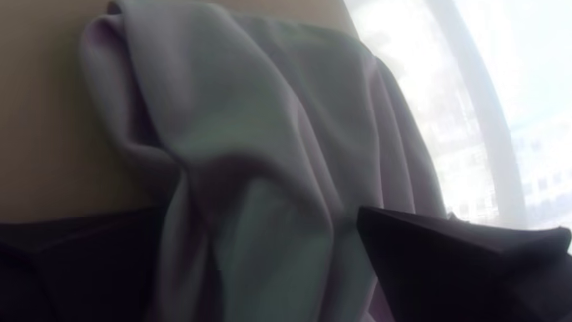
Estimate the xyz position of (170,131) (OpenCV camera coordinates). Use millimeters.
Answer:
(-34, -8, 78)

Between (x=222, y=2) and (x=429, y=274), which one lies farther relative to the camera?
(x=222, y=2)

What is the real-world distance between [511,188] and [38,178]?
2.098 feet

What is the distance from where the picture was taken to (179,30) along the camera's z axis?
86 mm

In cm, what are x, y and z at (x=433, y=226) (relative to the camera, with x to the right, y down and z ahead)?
(3.9, 1.8, 6.8)

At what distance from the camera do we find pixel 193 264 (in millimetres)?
77

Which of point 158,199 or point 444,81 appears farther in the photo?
point 444,81

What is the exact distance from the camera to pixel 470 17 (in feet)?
1.492

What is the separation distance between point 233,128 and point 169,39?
3.8 cm

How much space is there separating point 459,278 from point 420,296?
0.018m

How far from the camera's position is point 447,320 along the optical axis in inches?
2.23

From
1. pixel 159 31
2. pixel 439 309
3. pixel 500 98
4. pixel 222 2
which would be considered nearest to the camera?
pixel 439 309

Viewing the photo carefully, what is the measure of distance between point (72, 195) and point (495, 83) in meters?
0.630

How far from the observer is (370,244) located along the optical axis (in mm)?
94

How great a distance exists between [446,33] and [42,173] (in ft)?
2.153

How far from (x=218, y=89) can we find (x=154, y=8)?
0.040m

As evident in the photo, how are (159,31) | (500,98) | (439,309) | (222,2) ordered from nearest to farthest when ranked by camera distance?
(439,309)
(159,31)
(222,2)
(500,98)

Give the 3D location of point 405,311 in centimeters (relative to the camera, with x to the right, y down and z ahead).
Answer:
(3.7, 4.7, 7.4)

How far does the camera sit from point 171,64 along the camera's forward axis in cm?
8.1

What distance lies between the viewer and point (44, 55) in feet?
0.226

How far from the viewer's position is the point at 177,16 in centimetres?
8.8

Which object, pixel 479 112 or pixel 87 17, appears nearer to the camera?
pixel 87 17

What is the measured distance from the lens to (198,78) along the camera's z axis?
85 mm
